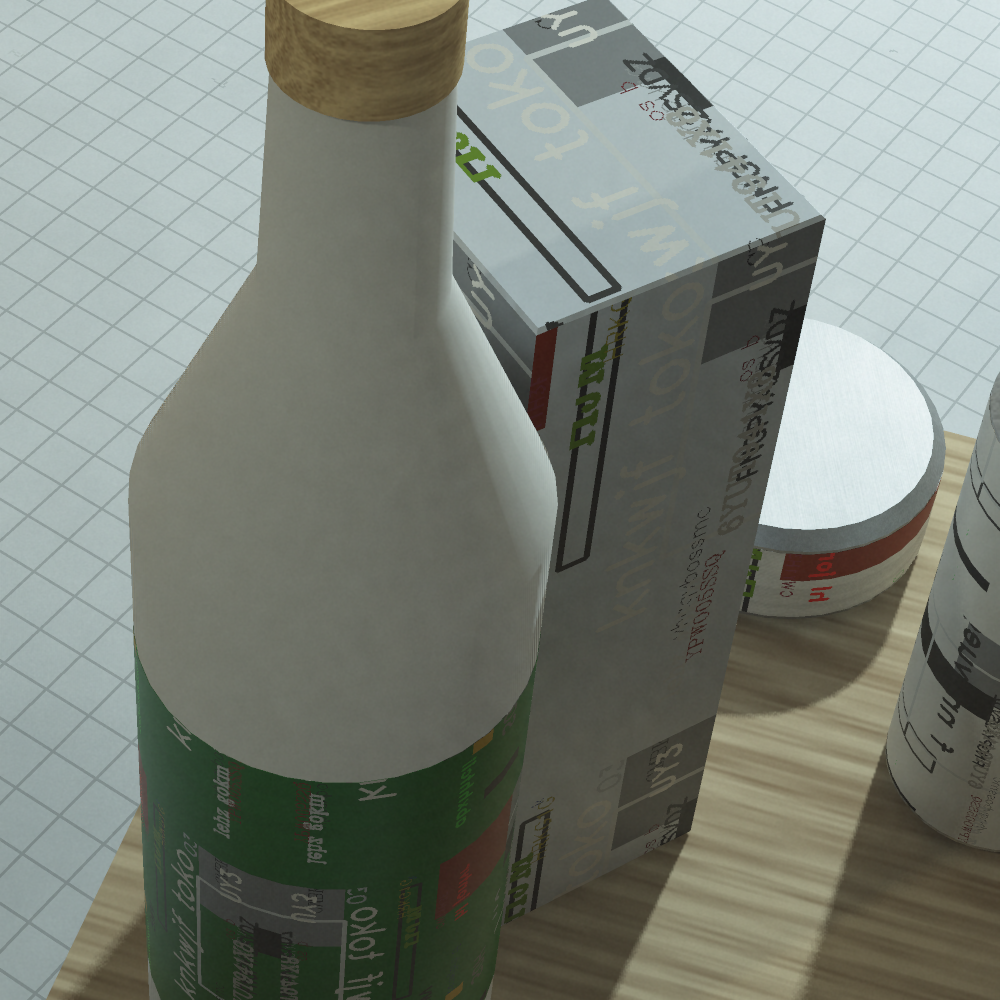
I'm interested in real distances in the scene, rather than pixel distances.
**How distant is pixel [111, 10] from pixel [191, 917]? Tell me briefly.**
From pixel [191, 917] to pixel [111, 10] it is 40.4 cm.

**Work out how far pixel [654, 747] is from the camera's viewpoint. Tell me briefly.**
Pixel [654, 747] lies at roughly 62.3 cm from the camera.

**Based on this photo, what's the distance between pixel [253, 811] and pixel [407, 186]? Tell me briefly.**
The distance from pixel [253, 811] to pixel [407, 186] is 13.7 cm.

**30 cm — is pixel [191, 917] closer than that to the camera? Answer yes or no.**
No.

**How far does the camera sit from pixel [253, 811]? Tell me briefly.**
The distance from the camera to pixel [253, 811] is 49.5 cm.

